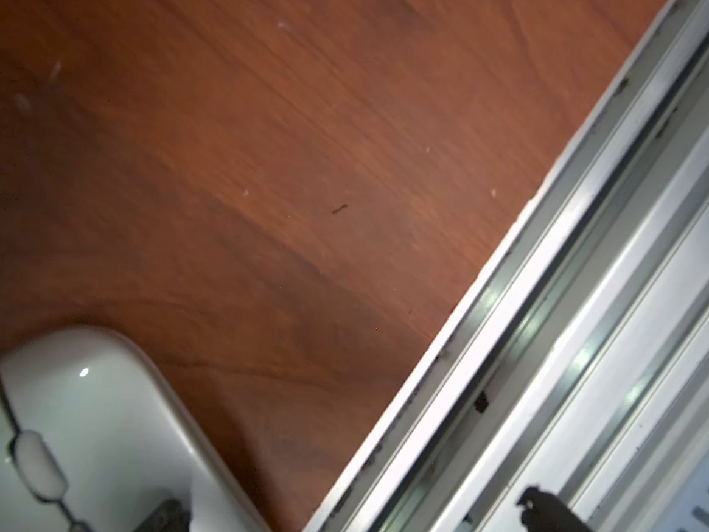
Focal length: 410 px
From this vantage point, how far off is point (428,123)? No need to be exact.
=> 12 centimetres
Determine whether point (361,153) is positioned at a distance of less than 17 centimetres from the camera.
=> yes
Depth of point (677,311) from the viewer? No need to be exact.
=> 15 centimetres
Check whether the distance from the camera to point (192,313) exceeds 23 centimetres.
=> no
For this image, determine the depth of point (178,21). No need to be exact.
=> 10 centimetres
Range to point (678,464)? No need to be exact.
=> 16 centimetres
